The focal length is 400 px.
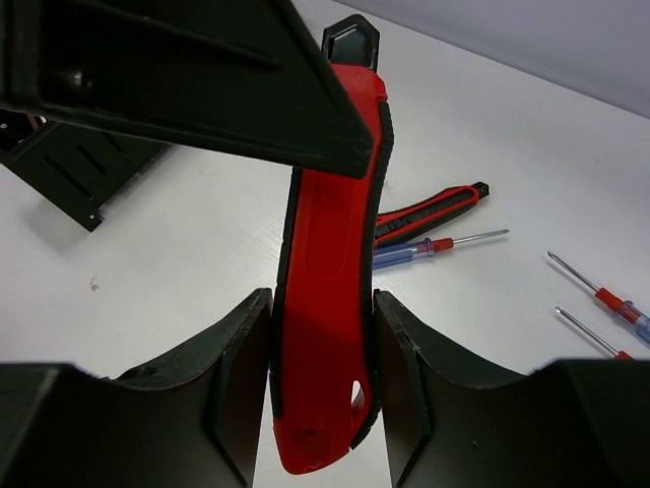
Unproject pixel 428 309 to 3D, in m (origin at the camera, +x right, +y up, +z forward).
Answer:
(0.106, -0.066, 0.396)

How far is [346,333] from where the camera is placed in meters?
0.131

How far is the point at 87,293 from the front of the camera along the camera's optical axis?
453 millimetres

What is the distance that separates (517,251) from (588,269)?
0.068m

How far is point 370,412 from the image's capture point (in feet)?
0.447

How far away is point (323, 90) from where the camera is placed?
4.03 inches

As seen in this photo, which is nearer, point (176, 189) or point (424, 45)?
point (176, 189)

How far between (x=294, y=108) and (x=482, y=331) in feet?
1.122

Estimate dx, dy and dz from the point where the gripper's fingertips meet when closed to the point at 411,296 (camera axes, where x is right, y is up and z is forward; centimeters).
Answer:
(9.1, -3.4, 25.5)

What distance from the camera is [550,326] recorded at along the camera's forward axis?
14.69 inches

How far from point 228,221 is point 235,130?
1.268 feet

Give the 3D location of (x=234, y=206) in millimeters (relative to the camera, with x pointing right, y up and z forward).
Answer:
(-105, 43, 483)

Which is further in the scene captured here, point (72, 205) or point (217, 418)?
point (72, 205)

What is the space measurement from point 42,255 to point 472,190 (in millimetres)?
515

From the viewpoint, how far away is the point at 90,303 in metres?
0.447

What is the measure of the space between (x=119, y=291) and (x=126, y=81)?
1.366ft

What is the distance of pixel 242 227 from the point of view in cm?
46.8

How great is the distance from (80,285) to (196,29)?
1.500 ft

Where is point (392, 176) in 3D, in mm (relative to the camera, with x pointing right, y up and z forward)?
(84, 78, 475)

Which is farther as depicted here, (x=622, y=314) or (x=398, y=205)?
(x=398, y=205)

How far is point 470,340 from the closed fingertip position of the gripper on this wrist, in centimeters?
27.7

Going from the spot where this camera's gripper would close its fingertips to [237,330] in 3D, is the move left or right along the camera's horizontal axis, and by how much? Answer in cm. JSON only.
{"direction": "left", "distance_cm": 2.1}

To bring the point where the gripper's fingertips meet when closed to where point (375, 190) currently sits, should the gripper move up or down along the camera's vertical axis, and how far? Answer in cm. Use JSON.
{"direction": "up", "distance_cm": 3.8}

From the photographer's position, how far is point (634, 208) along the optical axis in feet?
1.369

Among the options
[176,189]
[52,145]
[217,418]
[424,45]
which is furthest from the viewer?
[424,45]

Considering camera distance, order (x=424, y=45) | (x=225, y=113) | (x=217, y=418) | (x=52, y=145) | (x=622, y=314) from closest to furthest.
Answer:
1. (x=217, y=418)
2. (x=225, y=113)
3. (x=622, y=314)
4. (x=52, y=145)
5. (x=424, y=45)

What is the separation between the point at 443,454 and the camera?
0.204 ft
